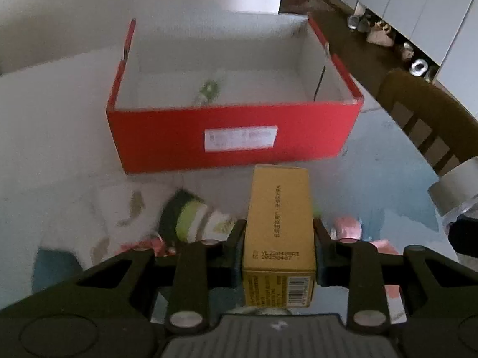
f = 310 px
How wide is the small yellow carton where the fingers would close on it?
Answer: 2.6 cm.
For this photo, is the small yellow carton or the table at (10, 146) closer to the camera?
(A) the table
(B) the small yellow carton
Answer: (B) the small yellow carton
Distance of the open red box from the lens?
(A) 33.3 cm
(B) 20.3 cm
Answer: (A) 33.3 cm
